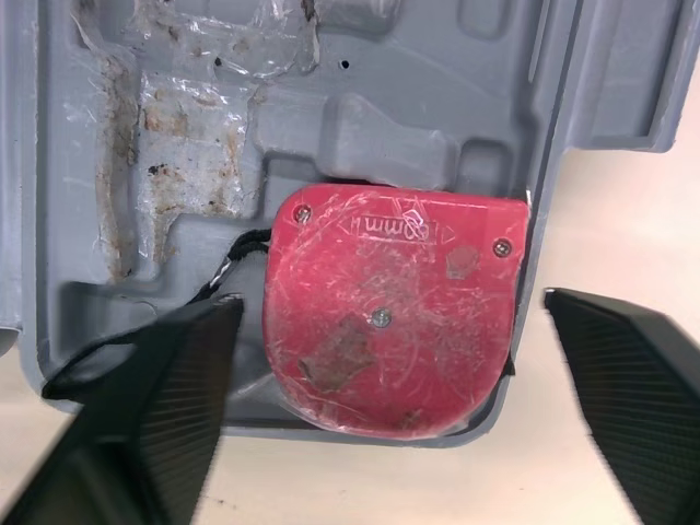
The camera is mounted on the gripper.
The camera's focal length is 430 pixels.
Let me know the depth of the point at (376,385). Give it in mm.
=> 92
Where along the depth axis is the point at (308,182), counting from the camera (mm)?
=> 108
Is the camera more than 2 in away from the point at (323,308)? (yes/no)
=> Yes
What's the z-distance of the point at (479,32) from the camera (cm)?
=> 10.3
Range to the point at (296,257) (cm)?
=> 9.1
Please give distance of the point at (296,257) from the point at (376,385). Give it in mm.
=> 32
